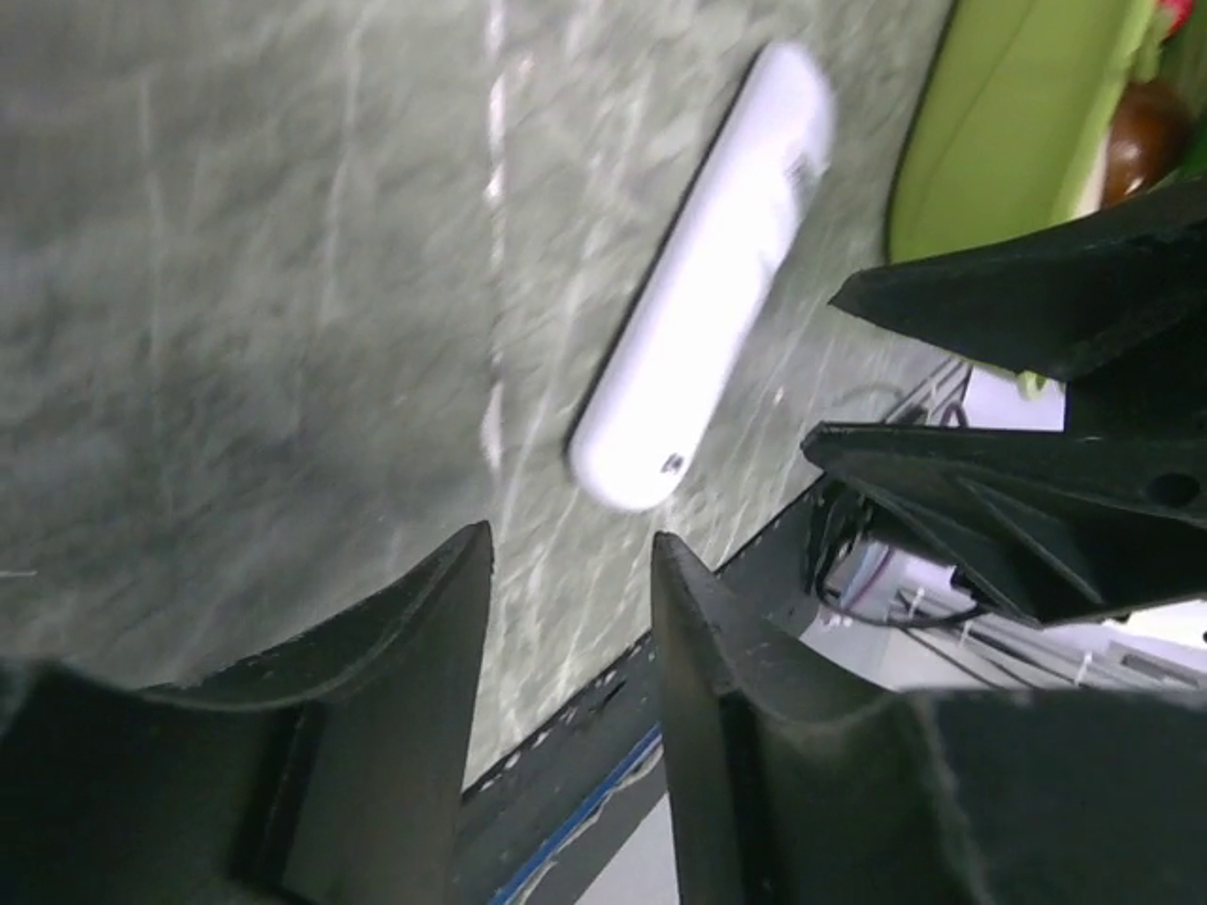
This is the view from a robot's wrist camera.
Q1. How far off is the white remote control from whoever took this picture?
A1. 7.8 inches

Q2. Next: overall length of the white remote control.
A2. 5.6 inches

